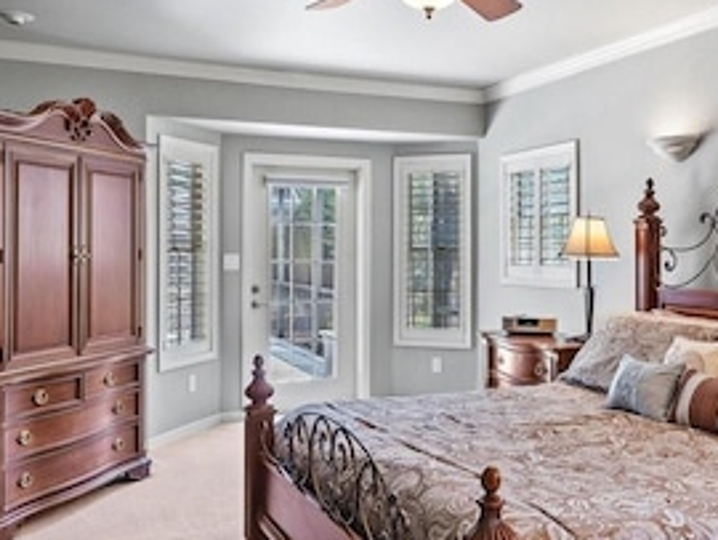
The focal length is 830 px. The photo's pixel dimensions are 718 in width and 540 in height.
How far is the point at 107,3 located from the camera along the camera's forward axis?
444cm

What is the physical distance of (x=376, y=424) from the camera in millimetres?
3270

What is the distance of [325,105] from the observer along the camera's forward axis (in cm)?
615

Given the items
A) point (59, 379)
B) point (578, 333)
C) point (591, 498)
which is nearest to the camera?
point (591, 498)

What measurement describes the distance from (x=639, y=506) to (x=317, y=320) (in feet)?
16.0

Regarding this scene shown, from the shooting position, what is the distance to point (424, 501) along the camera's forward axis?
95.4 inches

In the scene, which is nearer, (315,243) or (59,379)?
(59,379)

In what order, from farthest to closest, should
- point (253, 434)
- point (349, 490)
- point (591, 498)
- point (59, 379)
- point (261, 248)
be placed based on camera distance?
1. point (261, 248)
2. point (59, 379)
3. point (253, 434)
4. point (349, 490)
5. point (591, 498)

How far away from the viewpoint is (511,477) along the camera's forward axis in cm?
257

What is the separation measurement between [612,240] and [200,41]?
2829 millimetres

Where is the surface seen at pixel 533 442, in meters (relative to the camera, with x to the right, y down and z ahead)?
(0.64, 0.63, 2.97)

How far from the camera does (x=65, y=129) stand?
15.0 ft

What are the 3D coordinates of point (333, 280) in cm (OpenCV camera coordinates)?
(-18, 8, 701)

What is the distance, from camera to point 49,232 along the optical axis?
4.50 metres

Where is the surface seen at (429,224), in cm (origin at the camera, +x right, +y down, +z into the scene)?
(62, -38, 694)

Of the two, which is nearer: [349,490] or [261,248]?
[349,490]

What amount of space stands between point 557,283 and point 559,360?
1134mm

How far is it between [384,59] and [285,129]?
1.00 m

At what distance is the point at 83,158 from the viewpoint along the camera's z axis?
470 centimetres

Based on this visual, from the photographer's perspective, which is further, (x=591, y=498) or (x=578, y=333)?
(x=578, y=333)

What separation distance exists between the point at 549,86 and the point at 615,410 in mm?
3041

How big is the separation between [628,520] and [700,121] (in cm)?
293

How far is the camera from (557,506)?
226cm
